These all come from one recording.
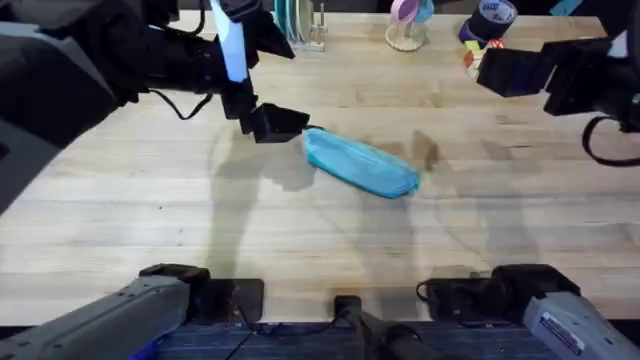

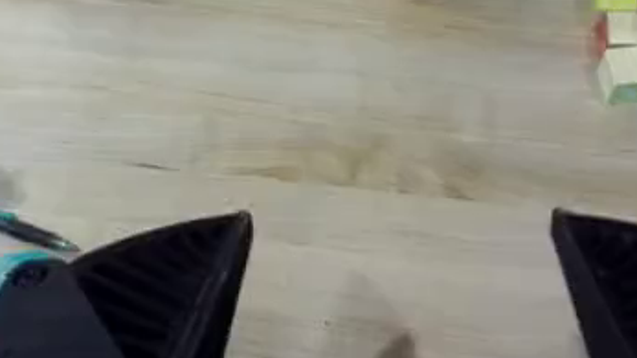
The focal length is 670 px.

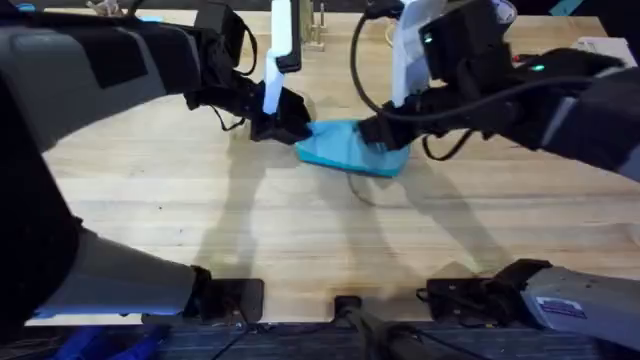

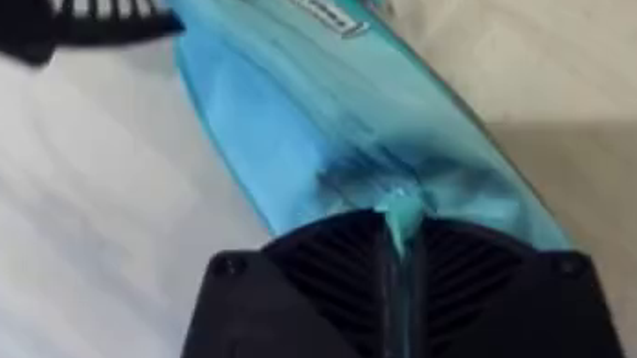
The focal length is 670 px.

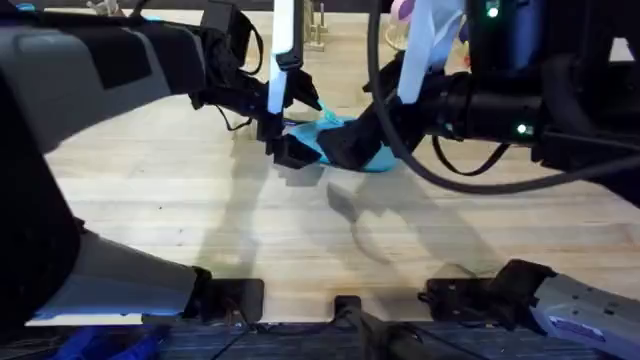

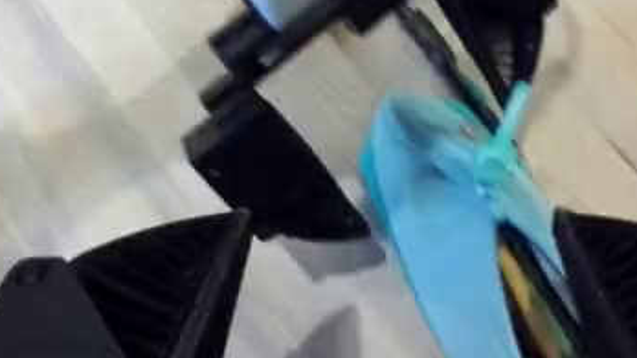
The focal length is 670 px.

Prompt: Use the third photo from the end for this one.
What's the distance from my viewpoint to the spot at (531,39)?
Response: About 272 millimetres.

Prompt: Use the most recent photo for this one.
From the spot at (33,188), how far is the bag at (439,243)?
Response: About 265 millimetres.

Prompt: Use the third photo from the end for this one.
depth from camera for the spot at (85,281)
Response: About 333 millimetres.

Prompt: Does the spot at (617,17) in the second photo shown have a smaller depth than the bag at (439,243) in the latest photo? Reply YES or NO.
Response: NO.

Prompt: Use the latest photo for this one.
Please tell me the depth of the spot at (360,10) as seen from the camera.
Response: About 264 millimetres.

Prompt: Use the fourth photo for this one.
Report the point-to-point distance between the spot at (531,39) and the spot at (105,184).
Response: About 205 millimetres.

